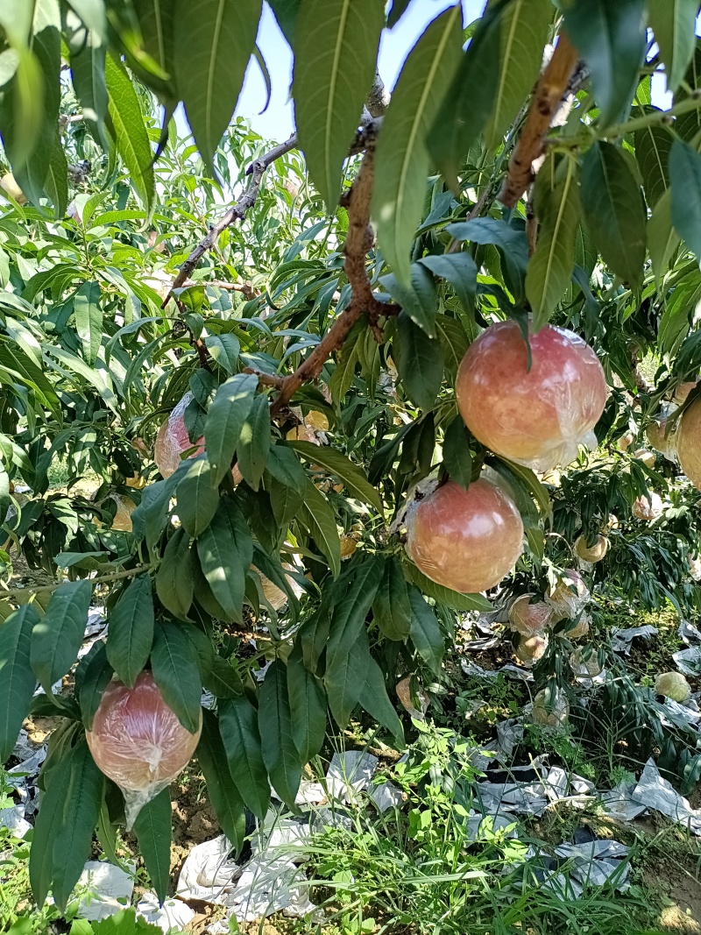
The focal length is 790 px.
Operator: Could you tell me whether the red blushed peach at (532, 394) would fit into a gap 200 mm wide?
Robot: Yes.
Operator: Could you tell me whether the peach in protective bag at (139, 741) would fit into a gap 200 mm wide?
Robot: Yes.
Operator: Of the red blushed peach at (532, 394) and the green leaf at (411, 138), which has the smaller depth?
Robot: green leaf
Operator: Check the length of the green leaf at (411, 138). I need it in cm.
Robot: 11.9
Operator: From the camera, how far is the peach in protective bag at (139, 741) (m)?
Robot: 0.585
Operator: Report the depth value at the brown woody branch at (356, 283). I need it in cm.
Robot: 53.8
